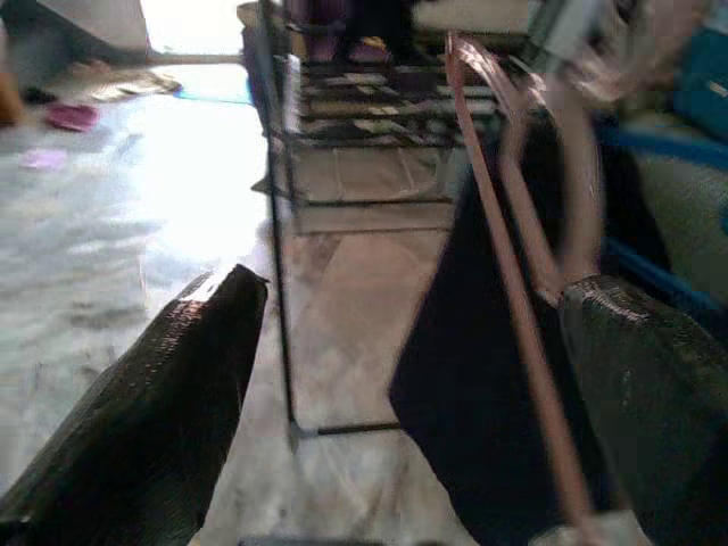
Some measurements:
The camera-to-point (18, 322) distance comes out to 42 in.
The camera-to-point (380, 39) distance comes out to 37 in.
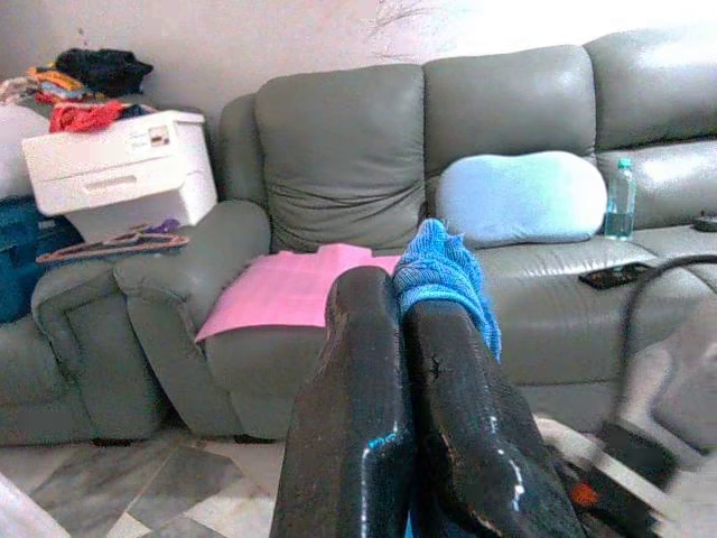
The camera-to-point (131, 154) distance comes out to 45 in.
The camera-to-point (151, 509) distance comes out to 42 in.
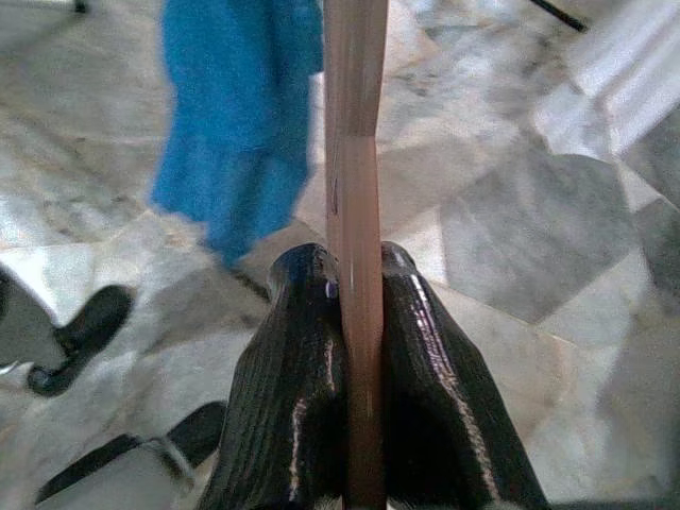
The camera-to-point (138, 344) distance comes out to 28 in.
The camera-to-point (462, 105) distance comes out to 38 in.
